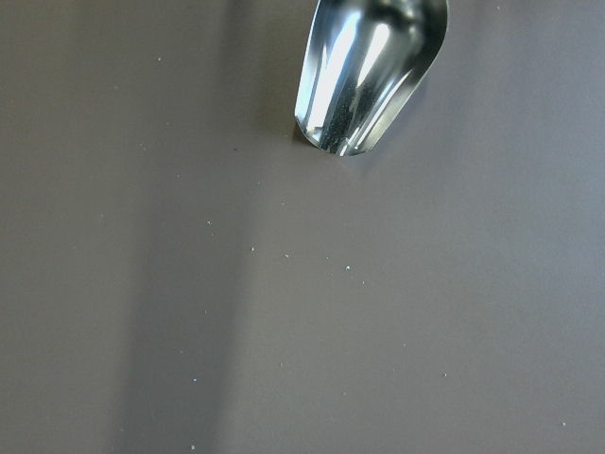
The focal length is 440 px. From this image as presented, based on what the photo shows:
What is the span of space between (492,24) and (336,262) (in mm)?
235

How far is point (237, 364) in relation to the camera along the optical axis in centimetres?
36.8

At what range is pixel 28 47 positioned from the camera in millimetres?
359

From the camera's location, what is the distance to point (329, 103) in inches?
13.45

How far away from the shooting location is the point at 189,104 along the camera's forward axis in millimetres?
361

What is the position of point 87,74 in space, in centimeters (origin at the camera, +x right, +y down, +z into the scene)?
(-17.8, -12.5, 36.0)

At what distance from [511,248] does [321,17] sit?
240mm

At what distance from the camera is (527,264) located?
36.5 centimetres

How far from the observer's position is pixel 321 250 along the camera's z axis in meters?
0.365

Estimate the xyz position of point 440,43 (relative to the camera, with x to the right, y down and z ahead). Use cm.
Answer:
(10.3, -13.7, 32.7)

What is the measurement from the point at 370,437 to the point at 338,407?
37mm

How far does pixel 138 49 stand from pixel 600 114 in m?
0.387

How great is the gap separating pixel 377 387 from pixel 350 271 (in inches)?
3.97

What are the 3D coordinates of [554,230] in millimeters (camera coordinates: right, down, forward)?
(211, 4, 365)

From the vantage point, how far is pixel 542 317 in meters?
0.367

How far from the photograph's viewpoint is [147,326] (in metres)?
0.366

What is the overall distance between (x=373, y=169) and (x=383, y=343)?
5.76 inches

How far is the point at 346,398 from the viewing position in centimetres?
36.9
